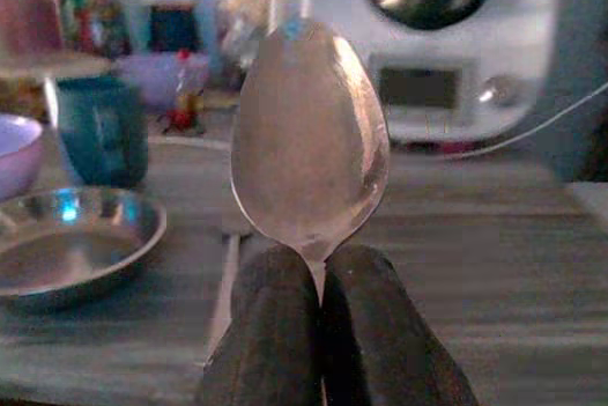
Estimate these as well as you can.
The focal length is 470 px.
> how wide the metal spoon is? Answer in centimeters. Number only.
4.5
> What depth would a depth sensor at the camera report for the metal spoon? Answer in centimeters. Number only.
12.1
